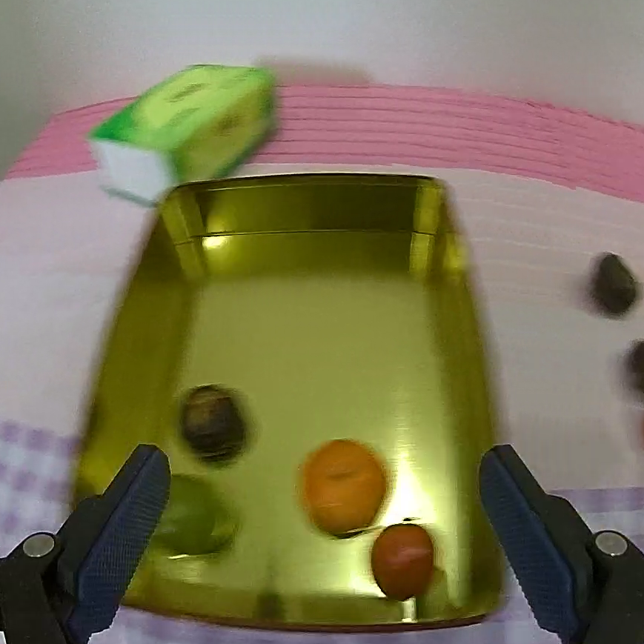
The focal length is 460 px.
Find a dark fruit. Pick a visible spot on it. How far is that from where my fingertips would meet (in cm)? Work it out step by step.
Where the fingertips would meet: pixel (322, 445), depth ≈ 13.1 cm
Dark fruit: pixel (214, 422), depth ≈ 20.7 cm
Forward = object depth - fingertip depth = 20.7 - 13.1 = 7.6 cm
Right of the fingertips ≈ -5.1 cm
Down from the fingertips ≈ 1.0 cm
Distance = √(forward² + right² + down²) = √(7.6² + (-5.1)² + 1.0²) = 9.2 cm
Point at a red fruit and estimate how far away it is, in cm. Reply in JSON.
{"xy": [403, 559], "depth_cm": 16.3}
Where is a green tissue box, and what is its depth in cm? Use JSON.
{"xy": [194, 132], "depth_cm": 29.1}
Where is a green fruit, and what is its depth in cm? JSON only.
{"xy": [196, 517], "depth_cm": 17.5}
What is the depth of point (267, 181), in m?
0.270
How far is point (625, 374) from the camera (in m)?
0.232
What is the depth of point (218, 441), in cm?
20.7
